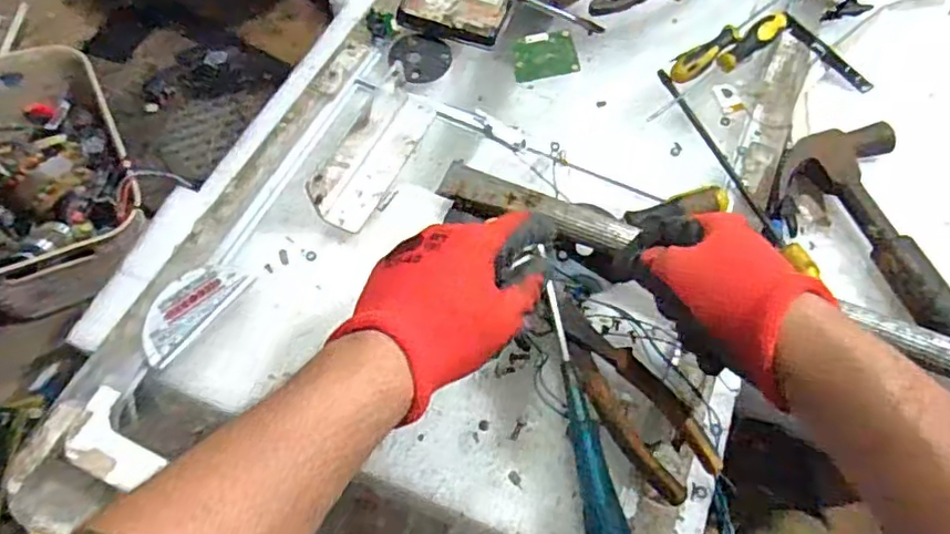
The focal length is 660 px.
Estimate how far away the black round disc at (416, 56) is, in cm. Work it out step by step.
Edge pixels: (387, 59), (452, 59)
Physical size ≈ 5.9 cm
Size in the image = 452 - 387 = 65 px
Distance = focal length × physical size / size in the image = 660 × 5.9 / 65 = 59.9 cm
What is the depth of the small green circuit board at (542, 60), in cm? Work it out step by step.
Edge pixels: (513, 67), (577, 53)
Physical size ≈ 6.0 cm
Size in the image = √((577 - 513)² + (67 - 53)²) = 66 px
Distance = focal length × physical size / size in the image = 660 × 6.0 / 66 = 60.0 cm
